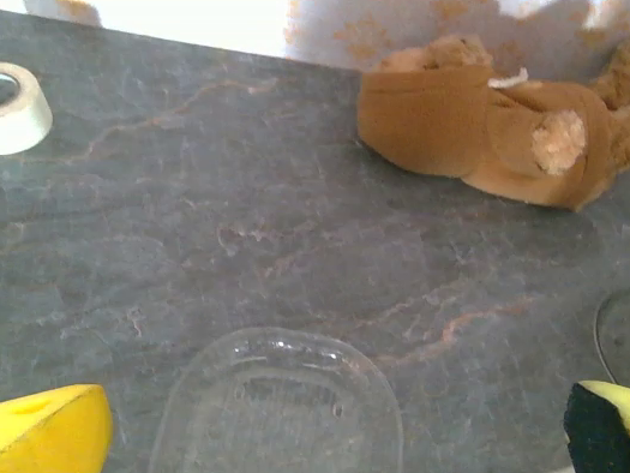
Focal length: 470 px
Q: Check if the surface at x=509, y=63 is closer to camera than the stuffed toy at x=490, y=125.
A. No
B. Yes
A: A
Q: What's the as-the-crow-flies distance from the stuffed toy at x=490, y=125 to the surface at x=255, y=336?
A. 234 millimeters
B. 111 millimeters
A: A
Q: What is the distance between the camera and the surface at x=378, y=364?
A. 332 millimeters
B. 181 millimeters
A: A
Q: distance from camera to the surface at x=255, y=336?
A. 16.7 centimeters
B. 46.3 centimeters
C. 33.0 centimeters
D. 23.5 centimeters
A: C
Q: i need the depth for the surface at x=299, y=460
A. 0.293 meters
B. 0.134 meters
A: A
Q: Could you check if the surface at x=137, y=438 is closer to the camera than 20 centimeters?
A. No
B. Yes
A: A
